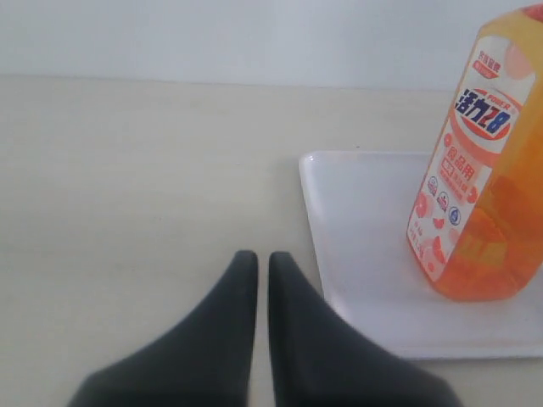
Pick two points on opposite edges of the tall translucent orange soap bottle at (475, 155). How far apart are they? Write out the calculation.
Real size ≈ 19.1 cm
Endpoints: (475, 41), (475, 300)
Size in pixels = 300 - 41 = 259 px
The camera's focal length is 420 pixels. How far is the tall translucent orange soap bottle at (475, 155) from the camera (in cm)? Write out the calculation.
Distance from the camera = focal length · real size / size in pixels = 420 · 19.1 / 259 = 31.0 cm
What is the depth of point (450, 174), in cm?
30.7
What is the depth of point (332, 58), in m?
0.644
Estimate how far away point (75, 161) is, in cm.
46.0
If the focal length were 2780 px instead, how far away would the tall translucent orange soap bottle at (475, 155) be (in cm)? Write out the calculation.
Distance from the camera = focal length · real size / size in pixels = 2780 · 19.1 / 259 = 205.0 cm
